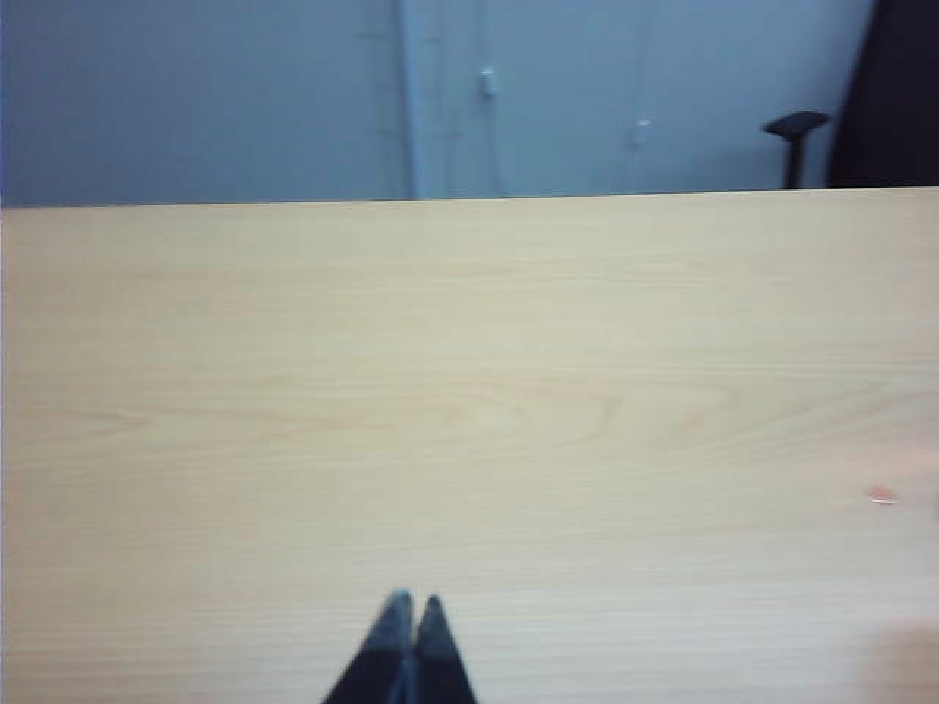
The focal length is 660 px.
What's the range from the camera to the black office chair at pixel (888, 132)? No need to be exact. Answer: Along the camera's viewing axis, the black office chair at pixel (888, 132) is 162 centimeters out.
